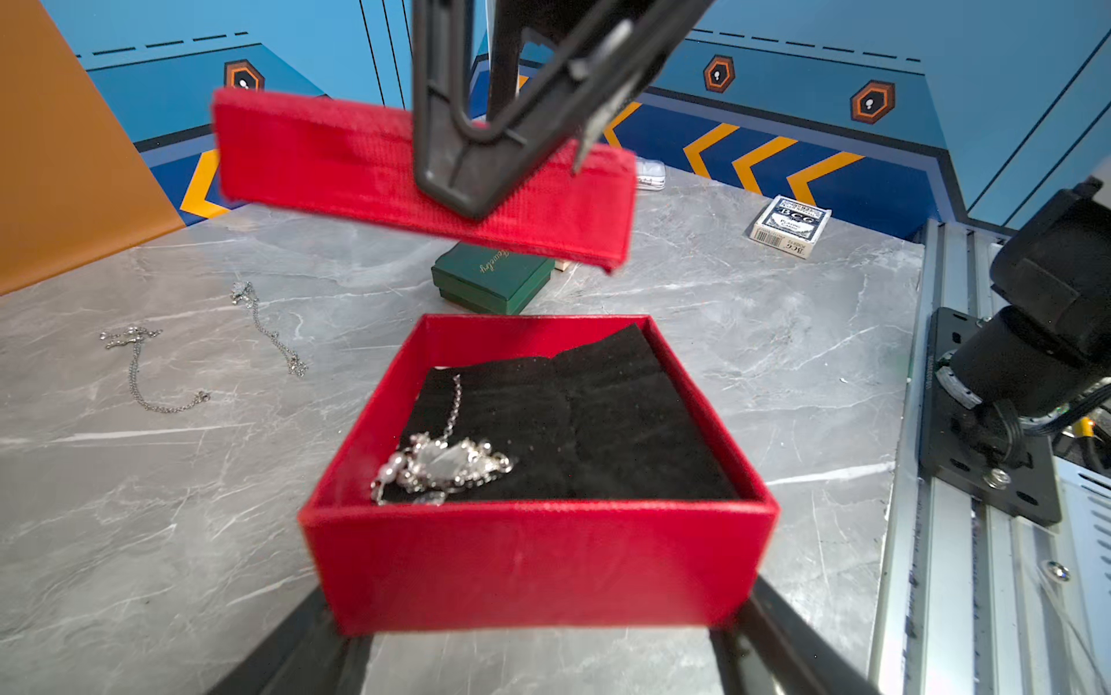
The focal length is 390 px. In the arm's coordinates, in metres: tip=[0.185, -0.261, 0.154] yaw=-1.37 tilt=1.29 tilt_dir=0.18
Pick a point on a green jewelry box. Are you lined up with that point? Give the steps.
Green jewelry box: at (492, 293)
Spot straight below the gripper: (532, 674)
Gap right in the image ≈ -0.039 m
Gap up in the image ≈ 0.239 m
Image right, in the arm's axes = (cos(yaw), sin(yaw)) = (cos(-1.37), sin(-1.37)) = (0.199, -0.980)
Image up, in the arm's axes = (-sin(yaw), cos(yaw)) = (0.980, 0.199)
Move = gap right × image right + gap up × image up = -0.039 × (0.199, -0.980) + 0.239 × (0.980, 0.199) = (0.226, 0.086) m
Goal = tip + move = (0.185, -0.261) + (0.226, 0.086) = (0.411, -0.175) m
Length of the move = √(0.226² + 0.086²) = 0.242 m
Lined up (within 0.02 m)? 0.242 ≥ 0.02, so no
